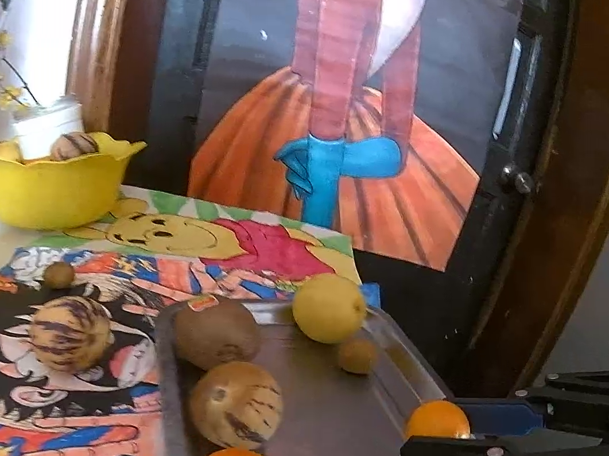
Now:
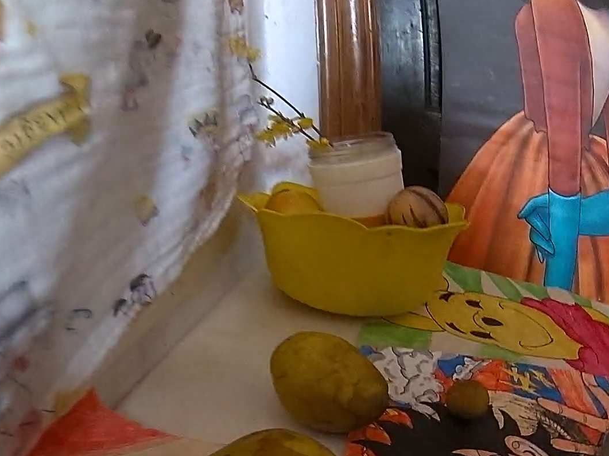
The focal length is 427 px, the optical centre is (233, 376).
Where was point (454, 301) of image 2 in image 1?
[141, 220]
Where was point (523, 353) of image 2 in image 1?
[158, 251]
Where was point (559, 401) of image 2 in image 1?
[153, 280]
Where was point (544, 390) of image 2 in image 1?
[143, 273]
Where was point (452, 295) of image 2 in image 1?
[143, 216]
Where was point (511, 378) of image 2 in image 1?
[116, 265]
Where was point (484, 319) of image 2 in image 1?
[157, 232]
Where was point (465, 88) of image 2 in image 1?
[235, 47]
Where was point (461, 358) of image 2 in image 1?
[82, 252]
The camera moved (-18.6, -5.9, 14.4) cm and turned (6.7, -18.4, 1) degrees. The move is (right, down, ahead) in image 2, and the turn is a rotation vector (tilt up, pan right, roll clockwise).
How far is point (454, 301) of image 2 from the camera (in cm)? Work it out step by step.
Same point in image 1: (141, 220)
Lens distortion: too large to triangulate
Depth ~ 40.7 cm
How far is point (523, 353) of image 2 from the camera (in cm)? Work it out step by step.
Same point in image 1: (158, 251)
Lens distortion: too large to triangulate
Depth ~ 30.4 cm
